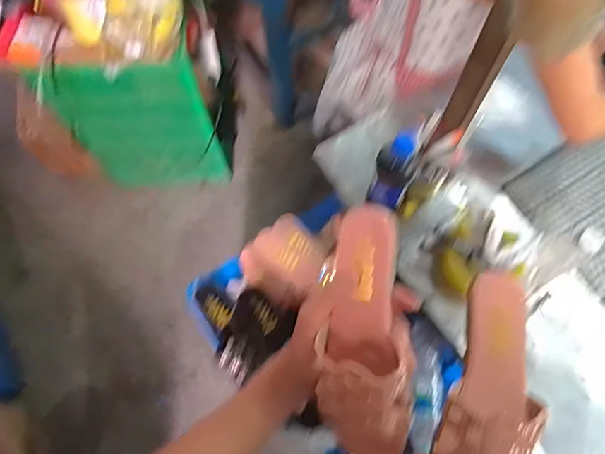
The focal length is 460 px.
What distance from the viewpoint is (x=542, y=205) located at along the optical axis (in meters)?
0.87

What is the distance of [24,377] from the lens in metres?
1.50

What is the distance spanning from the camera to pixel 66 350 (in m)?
1.55

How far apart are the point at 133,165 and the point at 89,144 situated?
0.18m

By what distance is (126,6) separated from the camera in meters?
0.92

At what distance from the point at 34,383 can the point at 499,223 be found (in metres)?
1.49

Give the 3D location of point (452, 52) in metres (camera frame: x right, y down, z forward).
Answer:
(0.267, -0.311, 0.815)

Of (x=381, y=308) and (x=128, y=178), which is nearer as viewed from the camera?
(x=381, y=308)

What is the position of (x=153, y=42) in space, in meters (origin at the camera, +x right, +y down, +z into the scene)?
(-0.323, -0.401, 1.013)

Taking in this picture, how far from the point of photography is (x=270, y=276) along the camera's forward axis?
0.83m

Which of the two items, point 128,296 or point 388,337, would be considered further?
point 128,296

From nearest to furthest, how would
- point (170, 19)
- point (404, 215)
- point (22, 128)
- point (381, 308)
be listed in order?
1. point (381, 308)
2. point (404, 215)
3. point (170, 19)
4. point (22, 128)

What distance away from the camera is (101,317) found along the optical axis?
5.248 ft

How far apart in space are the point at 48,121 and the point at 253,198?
0.71 metres

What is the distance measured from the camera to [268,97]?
5.348 ft

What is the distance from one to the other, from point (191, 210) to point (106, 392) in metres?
0.66

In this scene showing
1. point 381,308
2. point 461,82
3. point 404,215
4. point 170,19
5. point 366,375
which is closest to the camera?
point 366,375

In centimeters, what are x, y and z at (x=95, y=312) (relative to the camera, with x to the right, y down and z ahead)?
(-71.0, 29.4, 160.3)

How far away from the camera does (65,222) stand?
1637 mm

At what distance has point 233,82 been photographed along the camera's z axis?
1916 mm

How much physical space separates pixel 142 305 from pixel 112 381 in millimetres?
260

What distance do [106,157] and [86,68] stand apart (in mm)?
365

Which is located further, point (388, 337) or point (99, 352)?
point (99, 352)
